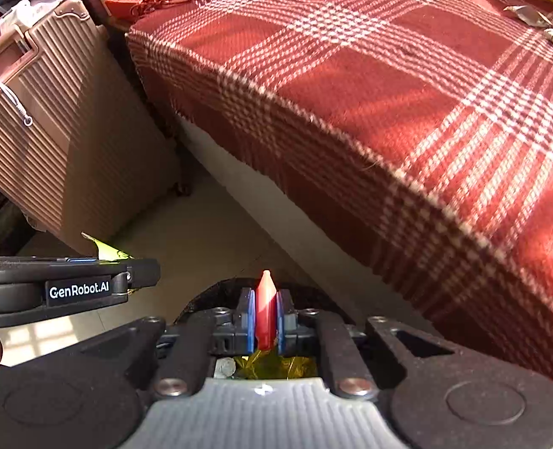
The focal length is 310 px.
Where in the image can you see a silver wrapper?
(528, 14)

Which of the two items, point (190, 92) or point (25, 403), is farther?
point (190, 92)

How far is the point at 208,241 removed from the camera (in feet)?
3.27

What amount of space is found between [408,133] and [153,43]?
0.38 m

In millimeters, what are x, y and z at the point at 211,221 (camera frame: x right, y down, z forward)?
(-214, -8, 1029)

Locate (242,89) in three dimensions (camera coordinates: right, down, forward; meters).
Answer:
(-0.030, -0.123, 0.268)

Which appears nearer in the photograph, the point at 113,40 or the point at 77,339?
the point at 113,40

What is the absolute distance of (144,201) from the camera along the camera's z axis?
1003 millimetres

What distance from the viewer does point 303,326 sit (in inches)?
3.89

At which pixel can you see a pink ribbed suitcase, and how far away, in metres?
[43, 128], 0.610 metres

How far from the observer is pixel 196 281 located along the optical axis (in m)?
0.94

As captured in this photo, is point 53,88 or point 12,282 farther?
point 53,88

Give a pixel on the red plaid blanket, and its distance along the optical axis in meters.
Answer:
[395,77], 0.225 meters

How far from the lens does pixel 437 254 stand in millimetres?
187

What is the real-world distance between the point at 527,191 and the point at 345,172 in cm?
12.9

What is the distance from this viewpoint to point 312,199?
0.31 meters

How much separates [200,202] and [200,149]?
222 millimetres

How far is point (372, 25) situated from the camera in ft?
0.90

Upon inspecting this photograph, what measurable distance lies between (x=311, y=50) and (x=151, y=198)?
881mm

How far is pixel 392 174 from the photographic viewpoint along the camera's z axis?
7.34 inches
